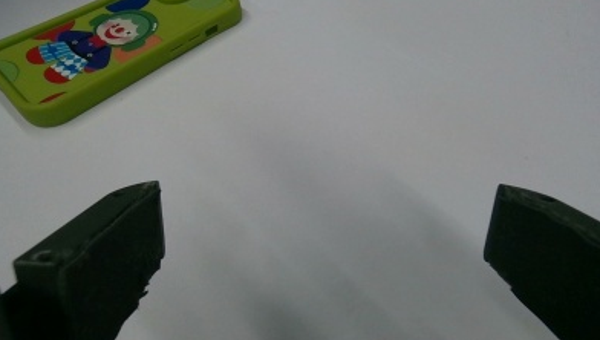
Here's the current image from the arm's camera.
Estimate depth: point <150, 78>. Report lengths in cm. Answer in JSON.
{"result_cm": 19.8}
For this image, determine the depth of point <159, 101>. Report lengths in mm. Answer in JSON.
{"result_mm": 188}
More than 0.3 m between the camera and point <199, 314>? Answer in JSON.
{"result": false}
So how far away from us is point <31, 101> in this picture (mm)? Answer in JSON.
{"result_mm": 170}
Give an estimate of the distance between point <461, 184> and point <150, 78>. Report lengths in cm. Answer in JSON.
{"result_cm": 18.3}
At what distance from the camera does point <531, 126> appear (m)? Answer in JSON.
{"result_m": 0.184}
